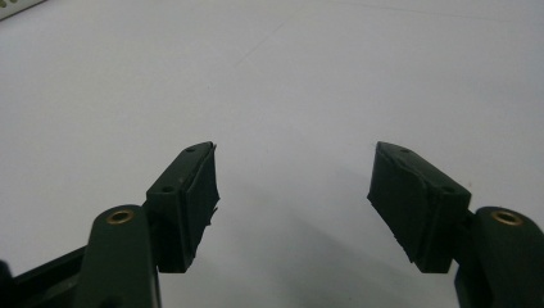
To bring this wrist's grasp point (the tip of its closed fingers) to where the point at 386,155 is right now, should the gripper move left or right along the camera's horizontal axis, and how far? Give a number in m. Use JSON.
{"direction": "right", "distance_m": 0.029}

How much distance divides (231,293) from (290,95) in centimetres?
12.7

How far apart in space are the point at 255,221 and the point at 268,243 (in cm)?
1.3

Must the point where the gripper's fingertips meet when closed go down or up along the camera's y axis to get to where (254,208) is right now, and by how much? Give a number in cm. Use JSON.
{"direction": "down", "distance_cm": 2.0}

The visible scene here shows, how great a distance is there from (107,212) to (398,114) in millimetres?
158

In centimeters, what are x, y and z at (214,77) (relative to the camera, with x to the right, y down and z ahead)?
(-4.4, -5.9, 21.7)

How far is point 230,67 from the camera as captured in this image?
0.224 meters

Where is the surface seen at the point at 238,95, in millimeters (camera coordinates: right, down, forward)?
(-24, -41, 199)

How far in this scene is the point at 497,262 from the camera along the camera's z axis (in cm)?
5.4

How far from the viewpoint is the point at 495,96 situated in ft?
0.548

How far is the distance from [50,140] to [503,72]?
310mm

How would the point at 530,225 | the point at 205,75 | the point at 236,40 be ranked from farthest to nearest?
the point at 236,40 → the point at 205,75 → the point at 530,225

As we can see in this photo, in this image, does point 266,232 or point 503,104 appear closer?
point 266,232

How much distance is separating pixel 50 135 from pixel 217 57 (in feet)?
0.451

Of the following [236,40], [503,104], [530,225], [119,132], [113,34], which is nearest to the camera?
[530,225]

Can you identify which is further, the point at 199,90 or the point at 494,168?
the point at 199,90

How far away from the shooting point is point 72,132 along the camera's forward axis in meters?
0.196

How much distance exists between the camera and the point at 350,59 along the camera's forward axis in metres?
0.210

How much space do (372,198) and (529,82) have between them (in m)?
0.145

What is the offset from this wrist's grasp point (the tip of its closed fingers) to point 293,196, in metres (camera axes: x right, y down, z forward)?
(0.002, 0.015, 0.027)

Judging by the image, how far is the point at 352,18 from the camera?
252mm

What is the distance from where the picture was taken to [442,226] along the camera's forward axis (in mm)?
70

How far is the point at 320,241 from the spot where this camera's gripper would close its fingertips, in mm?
36

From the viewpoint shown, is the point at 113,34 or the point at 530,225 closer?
the point at 530,225

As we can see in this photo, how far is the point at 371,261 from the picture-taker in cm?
11.5

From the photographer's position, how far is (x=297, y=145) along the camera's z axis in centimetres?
16.1

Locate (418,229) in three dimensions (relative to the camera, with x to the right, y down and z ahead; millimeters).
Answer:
(40, 21, 76)
